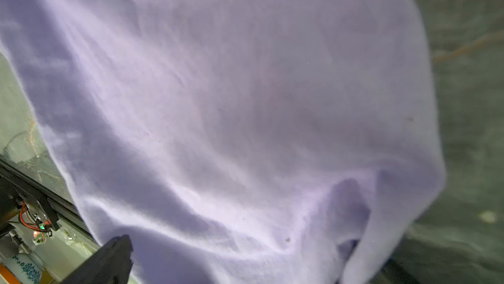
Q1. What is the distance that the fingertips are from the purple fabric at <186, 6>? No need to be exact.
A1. ~0.09 meters.

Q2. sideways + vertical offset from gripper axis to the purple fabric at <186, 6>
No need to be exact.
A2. 0.02 meters left, 0.09 meters up.

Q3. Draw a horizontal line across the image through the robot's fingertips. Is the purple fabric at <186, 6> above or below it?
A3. Above.

